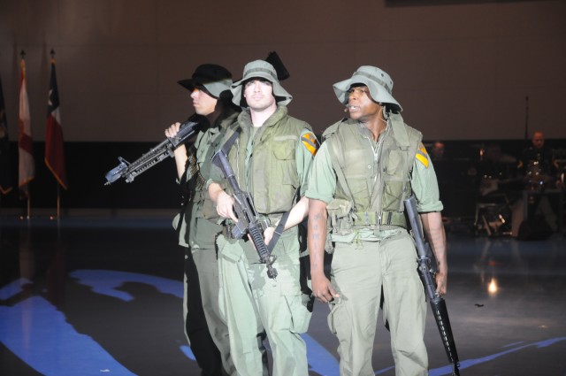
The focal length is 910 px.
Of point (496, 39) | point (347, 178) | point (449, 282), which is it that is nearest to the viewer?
point (347, 178)

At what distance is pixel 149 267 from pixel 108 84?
8170 mm

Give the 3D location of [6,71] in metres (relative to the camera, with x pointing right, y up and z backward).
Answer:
(-5.25, 2.22, -17.23)

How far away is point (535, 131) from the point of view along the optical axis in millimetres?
16234

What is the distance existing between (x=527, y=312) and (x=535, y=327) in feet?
1.85

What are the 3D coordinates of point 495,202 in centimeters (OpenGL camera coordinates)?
(305, -20, -1301)

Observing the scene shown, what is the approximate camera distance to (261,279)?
4.20m

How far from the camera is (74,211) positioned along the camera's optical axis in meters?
17.2

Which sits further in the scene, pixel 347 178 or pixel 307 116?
pixel 307 116

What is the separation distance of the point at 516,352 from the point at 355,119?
2.44m

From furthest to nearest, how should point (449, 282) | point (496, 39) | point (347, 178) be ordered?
point (496, 39), point (449, 282), point (347, 178)

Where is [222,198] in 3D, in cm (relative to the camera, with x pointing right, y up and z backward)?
(-29, -5, -433)

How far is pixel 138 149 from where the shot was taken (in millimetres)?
17078

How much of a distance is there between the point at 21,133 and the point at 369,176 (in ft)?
41.5

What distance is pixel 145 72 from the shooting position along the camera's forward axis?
55.9 feet

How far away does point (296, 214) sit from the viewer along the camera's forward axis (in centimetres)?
417

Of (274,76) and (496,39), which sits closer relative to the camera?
(274,76)

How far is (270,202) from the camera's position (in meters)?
4.23

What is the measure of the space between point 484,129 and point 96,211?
736 centimetres

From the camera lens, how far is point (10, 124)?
1722cm

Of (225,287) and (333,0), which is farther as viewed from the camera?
(333,0)

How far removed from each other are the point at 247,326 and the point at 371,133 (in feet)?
3.54

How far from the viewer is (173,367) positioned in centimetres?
545
